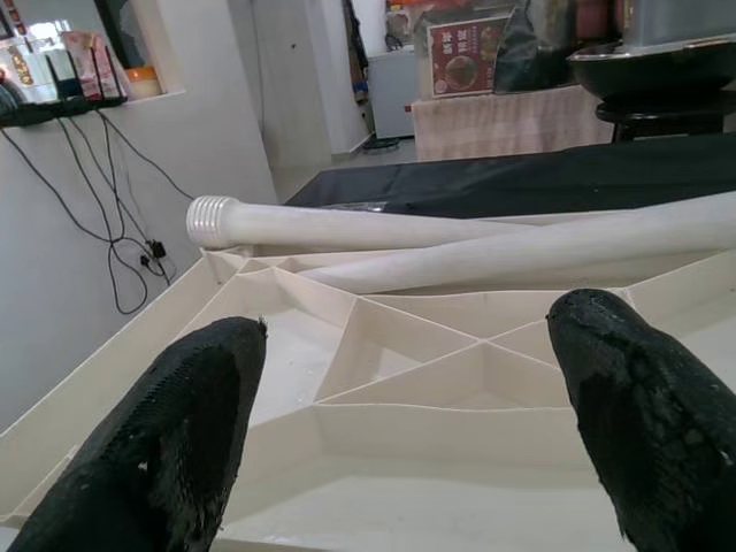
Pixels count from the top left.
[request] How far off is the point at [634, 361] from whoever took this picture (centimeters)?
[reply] roughly 7.2 cm
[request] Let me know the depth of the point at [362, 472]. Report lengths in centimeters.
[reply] roughly 21.5 cm
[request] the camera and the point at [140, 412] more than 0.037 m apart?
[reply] yes
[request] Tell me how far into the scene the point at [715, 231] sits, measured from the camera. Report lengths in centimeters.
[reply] roughly 28.0 cm
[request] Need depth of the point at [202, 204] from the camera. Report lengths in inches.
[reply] roughly 16.4 in
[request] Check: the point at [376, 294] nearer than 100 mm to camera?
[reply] no
